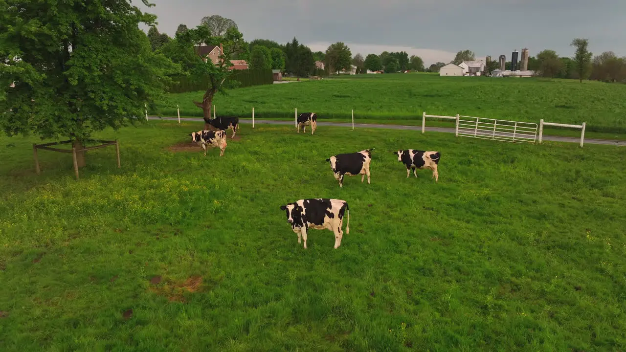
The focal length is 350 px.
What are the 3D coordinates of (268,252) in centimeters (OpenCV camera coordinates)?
(-129, 221, 1016)

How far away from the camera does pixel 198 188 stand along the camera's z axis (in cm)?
1469

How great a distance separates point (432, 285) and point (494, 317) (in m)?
1.47

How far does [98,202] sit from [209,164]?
21.0 feet

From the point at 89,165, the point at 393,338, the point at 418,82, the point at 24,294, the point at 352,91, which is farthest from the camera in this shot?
the point at 418,82

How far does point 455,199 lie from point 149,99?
48.6 feet

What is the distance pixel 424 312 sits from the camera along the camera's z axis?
24.3ft

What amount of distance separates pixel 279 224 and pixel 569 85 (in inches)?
3173

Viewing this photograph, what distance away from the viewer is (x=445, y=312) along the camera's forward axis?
7473 millimetres

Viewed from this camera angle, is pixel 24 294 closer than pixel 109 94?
Yes

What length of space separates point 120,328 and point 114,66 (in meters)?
13.1

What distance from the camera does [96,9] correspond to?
15.1m

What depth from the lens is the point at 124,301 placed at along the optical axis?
7.89 metres

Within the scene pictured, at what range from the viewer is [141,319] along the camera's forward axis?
728 cm

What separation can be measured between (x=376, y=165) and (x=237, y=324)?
43.4 feet

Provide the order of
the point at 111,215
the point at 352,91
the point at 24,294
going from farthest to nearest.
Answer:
the point at 352,91
the point at 111,215
the point at 24,294

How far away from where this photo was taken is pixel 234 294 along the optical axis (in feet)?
26.6

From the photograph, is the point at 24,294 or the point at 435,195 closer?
the point at 24,294

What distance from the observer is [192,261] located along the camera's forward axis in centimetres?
966

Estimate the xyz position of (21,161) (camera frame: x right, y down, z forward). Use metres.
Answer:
(-16.39, -0.84, 19.67)

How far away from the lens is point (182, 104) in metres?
47.8

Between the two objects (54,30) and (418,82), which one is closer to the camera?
(54,30)

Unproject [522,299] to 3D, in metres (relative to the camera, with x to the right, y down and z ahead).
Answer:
(4.81, 2.83, 8.02)
